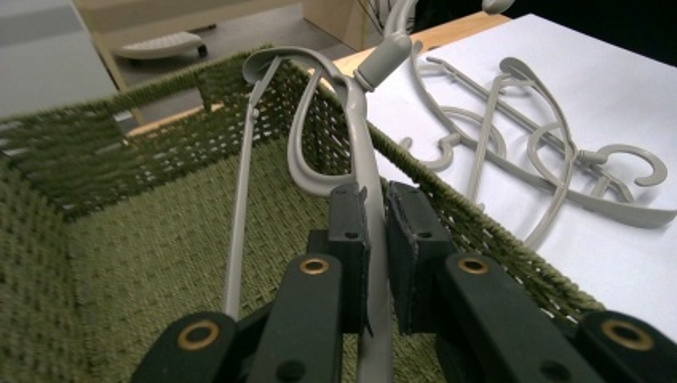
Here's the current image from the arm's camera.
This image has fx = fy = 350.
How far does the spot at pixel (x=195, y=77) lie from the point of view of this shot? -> 34 cm.
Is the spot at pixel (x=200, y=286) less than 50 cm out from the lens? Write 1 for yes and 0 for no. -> 1
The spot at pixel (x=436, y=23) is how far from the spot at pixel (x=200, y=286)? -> 150 cm.
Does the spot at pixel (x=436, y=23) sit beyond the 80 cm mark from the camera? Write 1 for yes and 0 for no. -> 1
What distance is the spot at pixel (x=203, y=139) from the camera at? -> 38 cm.
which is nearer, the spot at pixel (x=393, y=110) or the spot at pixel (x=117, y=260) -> The spot at pixel (x=117, y=260).
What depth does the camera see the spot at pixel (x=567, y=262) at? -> 32 cm.
